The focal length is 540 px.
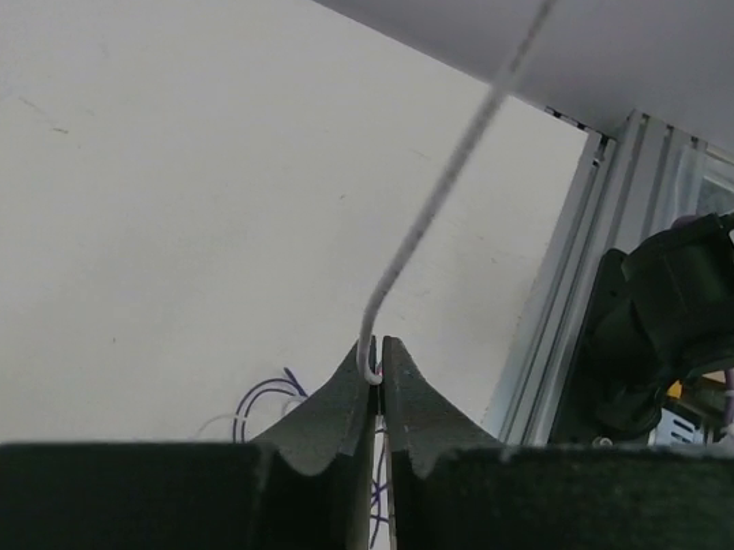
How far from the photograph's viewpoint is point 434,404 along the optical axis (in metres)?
0.095

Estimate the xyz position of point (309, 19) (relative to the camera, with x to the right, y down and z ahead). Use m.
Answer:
(-0.062, -0.272, 0.578)

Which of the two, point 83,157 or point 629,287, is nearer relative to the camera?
point 629,287

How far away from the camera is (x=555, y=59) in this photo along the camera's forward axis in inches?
23.43

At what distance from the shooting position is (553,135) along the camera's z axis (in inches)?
21.72

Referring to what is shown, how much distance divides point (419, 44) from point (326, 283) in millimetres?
341

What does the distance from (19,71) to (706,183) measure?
2.211 feet

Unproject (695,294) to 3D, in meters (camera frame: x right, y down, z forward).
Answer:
(0.193, 0.011, 0.306)

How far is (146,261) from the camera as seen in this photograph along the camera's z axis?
0.407 meters

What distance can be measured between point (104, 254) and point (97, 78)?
0.618 feet

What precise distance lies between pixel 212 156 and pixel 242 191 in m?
0.046

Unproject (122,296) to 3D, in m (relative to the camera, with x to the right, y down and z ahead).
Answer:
(-0.177, 0.016, 0.390)

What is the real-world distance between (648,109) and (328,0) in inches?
15.24

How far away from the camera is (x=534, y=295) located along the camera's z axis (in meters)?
0.451

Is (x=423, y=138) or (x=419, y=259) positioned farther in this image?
(x=423, y=138)

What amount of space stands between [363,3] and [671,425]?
0.544 m

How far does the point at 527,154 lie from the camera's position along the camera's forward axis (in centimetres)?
53.1

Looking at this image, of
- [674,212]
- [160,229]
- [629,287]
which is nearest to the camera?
[629,287]

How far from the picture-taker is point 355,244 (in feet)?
1.460

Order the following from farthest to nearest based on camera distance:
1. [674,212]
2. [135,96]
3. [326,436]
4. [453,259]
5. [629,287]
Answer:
1. [674,212]
2. [135,96]
3. [453,259]
4. [629,287]
5. [326,436]

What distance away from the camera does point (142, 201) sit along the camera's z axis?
43.3 centimetres

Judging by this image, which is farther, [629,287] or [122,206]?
[122,206]

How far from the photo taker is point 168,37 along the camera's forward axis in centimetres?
53.1
